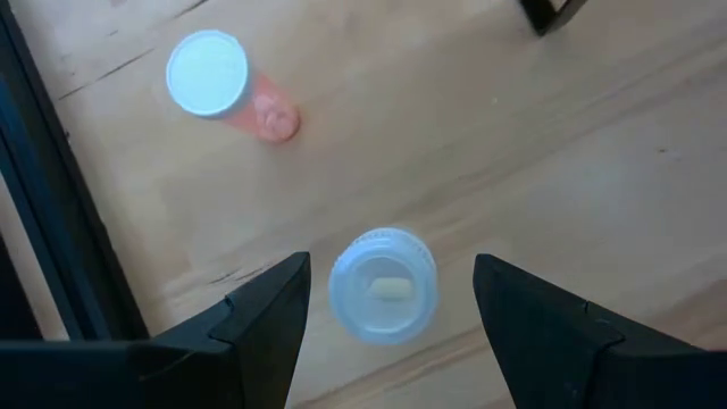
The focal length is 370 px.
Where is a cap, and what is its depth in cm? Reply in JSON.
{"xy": [208, 67], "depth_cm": 11.5}
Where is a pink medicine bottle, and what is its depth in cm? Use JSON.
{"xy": [225, 92], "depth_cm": 11.4}
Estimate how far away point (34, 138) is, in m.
0.179
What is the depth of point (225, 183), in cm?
18.4
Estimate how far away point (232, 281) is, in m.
0.183
